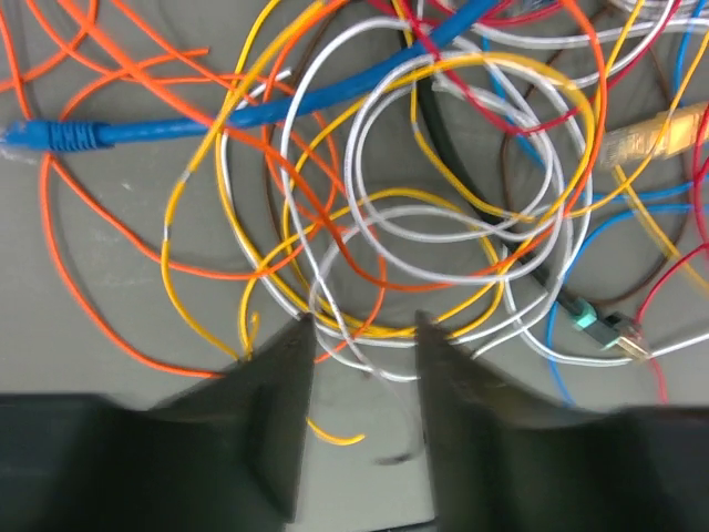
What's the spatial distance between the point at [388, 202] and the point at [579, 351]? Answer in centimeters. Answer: About 11.4 centimeters
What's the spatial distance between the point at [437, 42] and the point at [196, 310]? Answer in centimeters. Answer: About 13.1 centimeters
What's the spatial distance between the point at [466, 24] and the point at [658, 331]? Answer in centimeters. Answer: About 16.2 centimeters
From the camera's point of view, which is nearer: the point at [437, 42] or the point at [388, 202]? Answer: The point at [437, 42]
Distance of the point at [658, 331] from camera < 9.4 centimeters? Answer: No
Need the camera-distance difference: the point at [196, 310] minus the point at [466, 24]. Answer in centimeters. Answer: About 4.5 centimeters
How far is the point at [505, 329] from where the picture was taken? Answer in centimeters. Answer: About 18.9 centimeters
